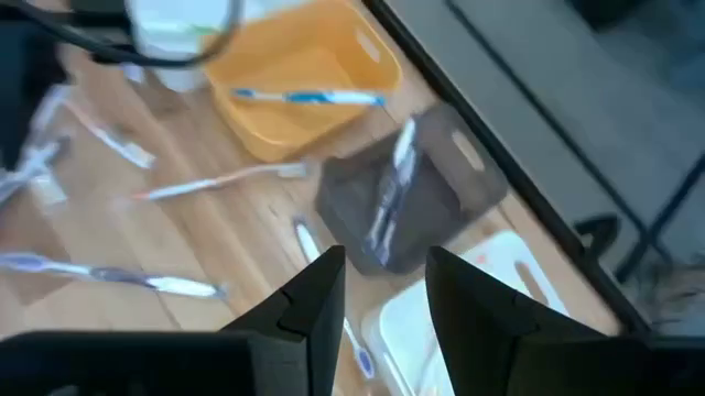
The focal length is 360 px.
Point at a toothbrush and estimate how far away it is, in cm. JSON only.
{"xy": [297, 97], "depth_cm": 43.2}
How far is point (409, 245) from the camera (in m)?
0.44
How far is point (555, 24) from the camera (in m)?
2.30
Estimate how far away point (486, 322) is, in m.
0.07
